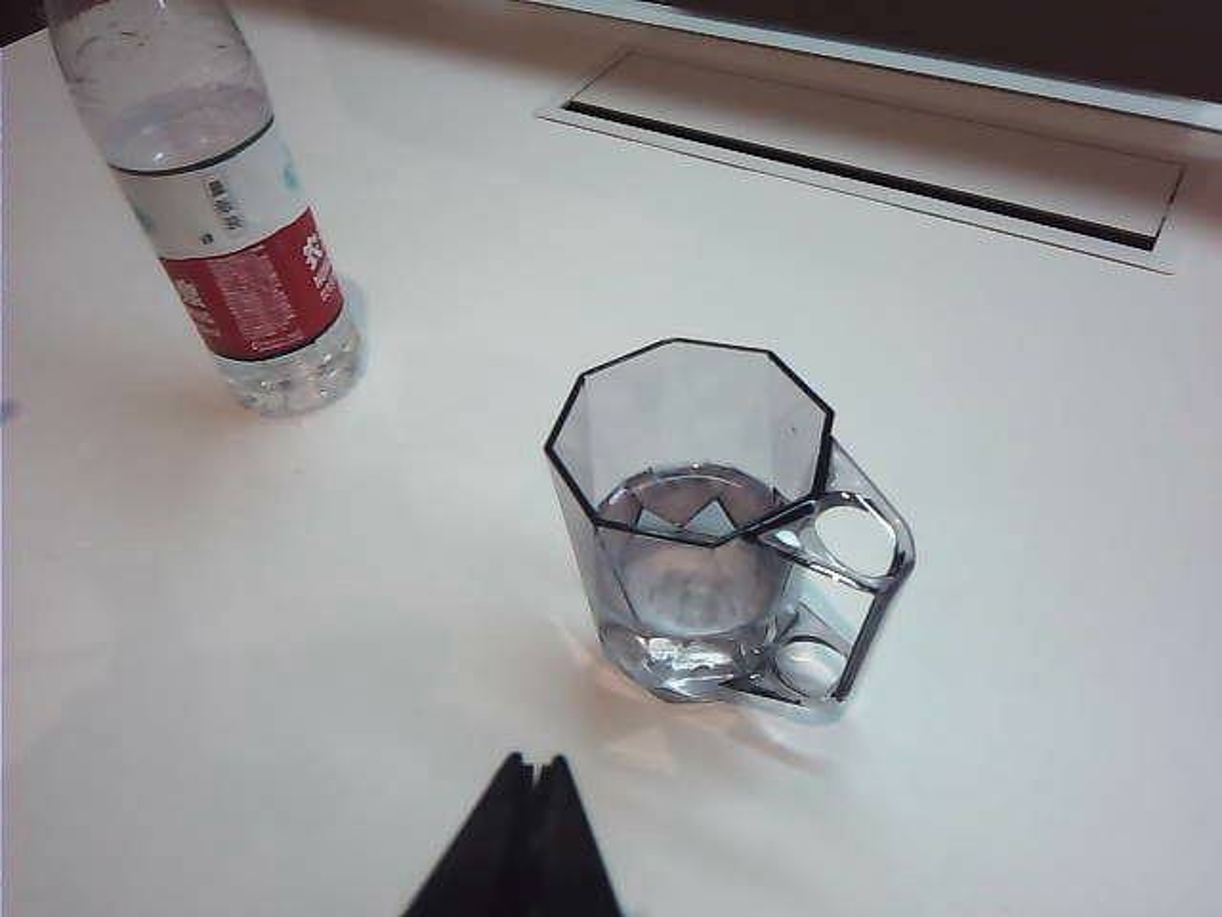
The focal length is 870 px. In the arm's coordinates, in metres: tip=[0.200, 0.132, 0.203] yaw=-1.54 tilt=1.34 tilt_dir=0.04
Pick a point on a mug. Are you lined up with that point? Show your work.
Mug: pixel (697, 463)
Spot straight below the gripper: below the picture
Error right in the picture ≈ 0.027 m
Error up in the picture ≈ 0.166 m
Picture right, in the arm's axes = (cos(yaw), sin(yaw)) = (cos(-1.54), sin(-1.54)) = (0.031, -1.000)
Picture up, in the arm's axes = (-sin(yaw), cos(yaw)) = (1.000, 0.031)
Move = error right · picture right + error up · picture up = 0.027 · (0.031, -1.000) + 0.166 · (1.000, 0.031) = (0.167, -0.022) m
Target = tip + move = (0.200, 0.132) + (0.167, -0.022) = (0.367, 0.110) m
Length of the move = √(0.167² + (-0.022)²) = 0.168 m
Lined up (within 0.02 m)? 0.168 ≥ 0.02, so no
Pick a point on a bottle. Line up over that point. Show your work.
Bottle: pixel (163, 77)
Spot straight below the gripper: below the picture
Error right in the picture ≈ -0.155 m
Error up in the picture ≈ 0.262 m
Picture right, in the arm's axes = (cos(yaw), sin(yaw)) = (cos(-1.54), sin(-1.54)) = (0.031, -1.000)
Picture up, in the arm's axes = (-sin(yaw), cos(yaw)) = (1.000, 0.031)
Move = error right · picture right + error up · picture up = -0.155 · (0.031, -1.000) + 0.262 · (1.000, 0.031) = (0.257, 0.163) m
Target = tip + move = (0.200, 0.132) + (0.257, 0.163) = (0.457, 0.295) m
Length of the move = √(0.257² + 0.163²) = 0.304 m
Lined up already (within 0.02 m)? 0.304 ≥ 0.02, so no
